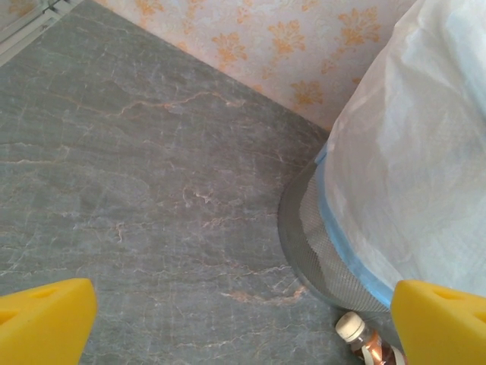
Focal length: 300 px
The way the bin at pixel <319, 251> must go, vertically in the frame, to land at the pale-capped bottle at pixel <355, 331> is down.
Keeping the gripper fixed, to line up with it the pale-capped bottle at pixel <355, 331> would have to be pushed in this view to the left.
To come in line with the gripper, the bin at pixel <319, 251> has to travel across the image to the left.
